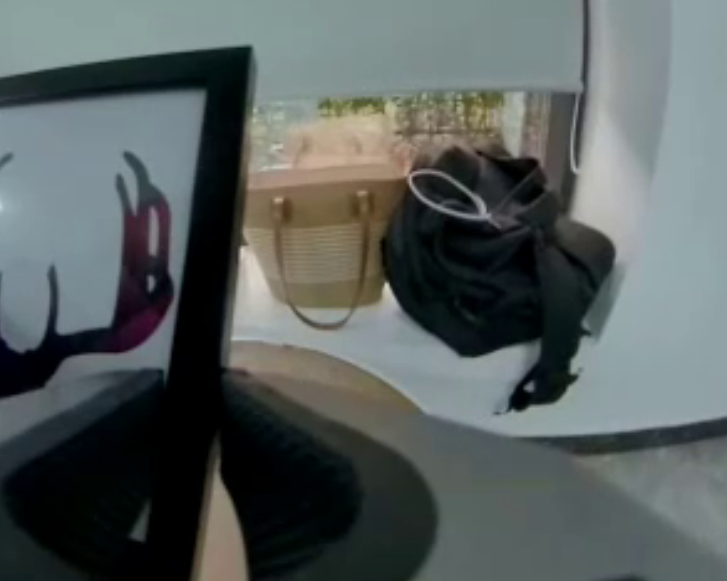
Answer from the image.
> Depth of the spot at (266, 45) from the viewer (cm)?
Around 58.1 cm.
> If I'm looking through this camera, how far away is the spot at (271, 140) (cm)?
Around 100.7 cm.
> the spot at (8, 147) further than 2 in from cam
Yes.
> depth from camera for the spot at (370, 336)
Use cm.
Around 74.7 cm.
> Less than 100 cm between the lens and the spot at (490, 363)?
Yes.
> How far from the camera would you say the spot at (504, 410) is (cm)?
Around 84.7 cm.
